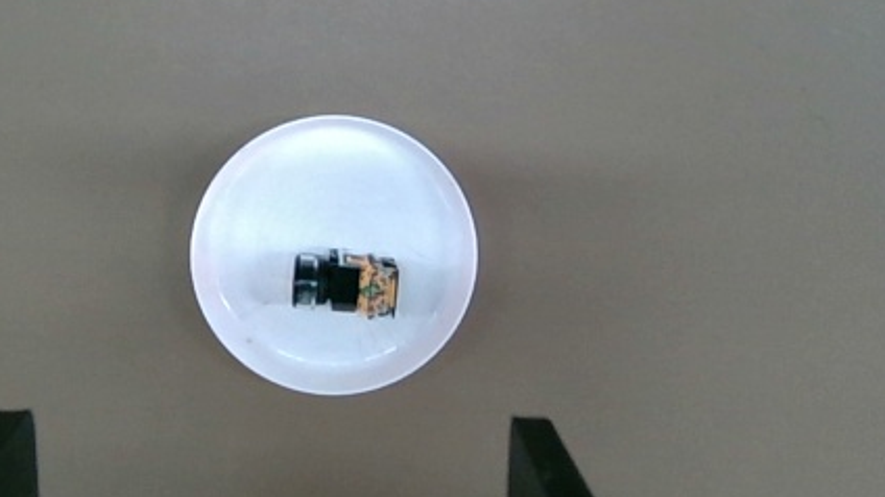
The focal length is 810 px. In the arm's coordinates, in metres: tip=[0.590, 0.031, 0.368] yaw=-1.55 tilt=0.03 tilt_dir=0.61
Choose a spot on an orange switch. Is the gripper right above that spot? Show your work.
Orange switch: at (351, 285)
Where the gripper would land: (319, 181)
Offset right in the picture ≈ 0.020 m
Offset up in the picture ≈ -0.062 m
Picture right, in the arm's axes = (cos(yaw), sin(yaw)) = (cos(-1.55), sin(-1.55)) = (0.021, -1.000)
Picture up, in the arm's axes = (-sin(yaw), cos(yaw)) = (1.000, 0.021)
Move = offset right · picture right + offset up · picture up = 0.020 · (0.021, -1.000) + (-0.062) · (1.000, 0.021) = (-0.062, -0.021) m
Goal = tip + move = (0.590, 0.031) + (-0.062, -0.021) = (0.528, 0.010) m
Length of the move = √((-0.062)² + (-0.021)²) = 0.065 m
Lined up (within 0.02 m)? 0.065 ≥ 0.02, so no
